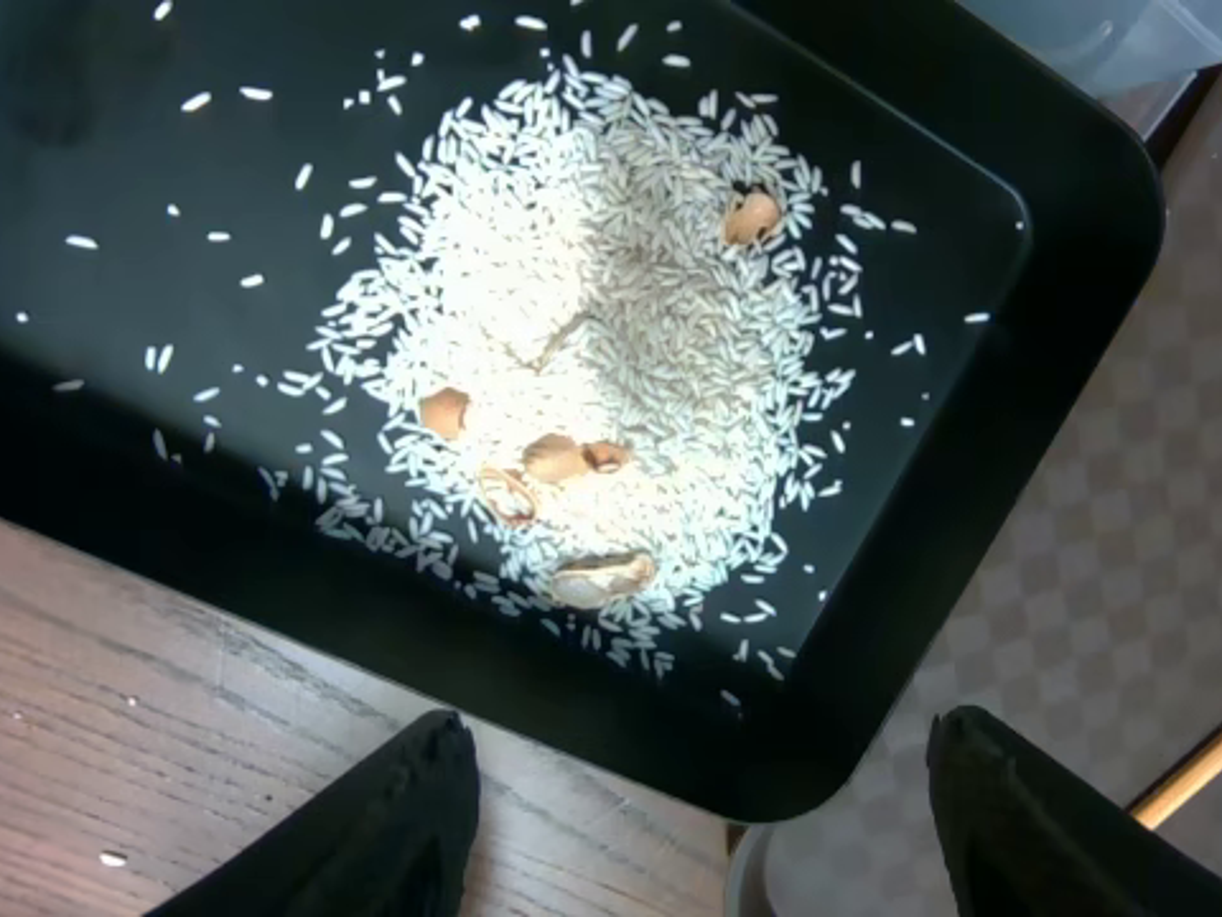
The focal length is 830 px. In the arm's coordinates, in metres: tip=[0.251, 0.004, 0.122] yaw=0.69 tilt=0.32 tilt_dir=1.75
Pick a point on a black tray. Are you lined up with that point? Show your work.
Black tray: at (59, 151)
Going straight down, the gripper lands at: (616, 505)
Error right in the image ≈ -0.126 m
Error up in the image ≈ 0.086 m
Image right, in the arm's axes = (cos(yaw), sin(yaw)) = (cos(0.69), sin(0.69)) = (0.771, 0.637)
Image up, in the arm's axes = (-sin(yaw), cos(yaw)) = (-0.637, 0.771)
Move = error right × image right + error up × image up = -0.126 × (0.771, 0.637) + 0.086 × (-0.637, 0.771) = (-0.152, -0.014) m
Goal = tip + move = (0.251, 0.004) + (-0.152, -0.014) = (0.099, -0.010) m
Distance to move = √((-0.152)² + (-0.014)²) = 0.153 m
Lined up (within 0.02 m)? 0.153 ≥ 0.02, so no
